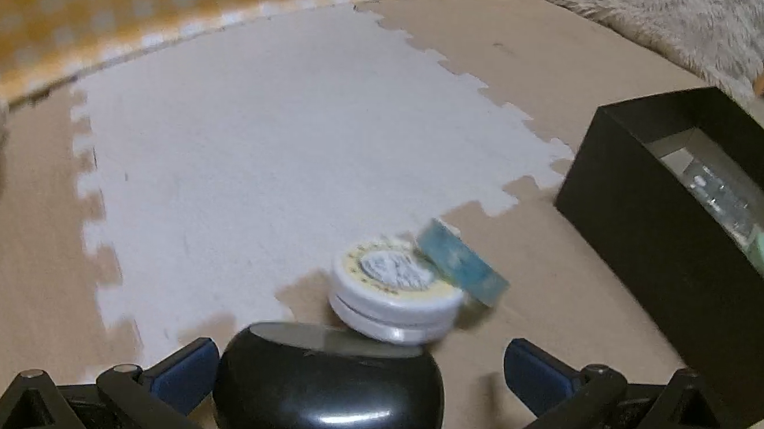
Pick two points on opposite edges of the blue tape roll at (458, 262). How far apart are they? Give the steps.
Physical size ~ 4.5 cm
Edges: (423, 228), (497, 301)
Size in the image = sqrt((497 - 423)**2 + (301 - 228)**2) = 104 px
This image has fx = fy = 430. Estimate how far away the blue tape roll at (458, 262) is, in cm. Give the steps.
Depth = focal length * physical size / size in the image = 430 * 4.5 / 104 = 18.6 cm
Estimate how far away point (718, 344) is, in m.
0.150
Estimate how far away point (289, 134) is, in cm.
26.0
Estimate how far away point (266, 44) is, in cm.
33.9
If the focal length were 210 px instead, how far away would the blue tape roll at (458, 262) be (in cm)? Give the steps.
Depth = focal length * physical size / size in the image = 210 * 4.5 / 104 = 9.1 cm
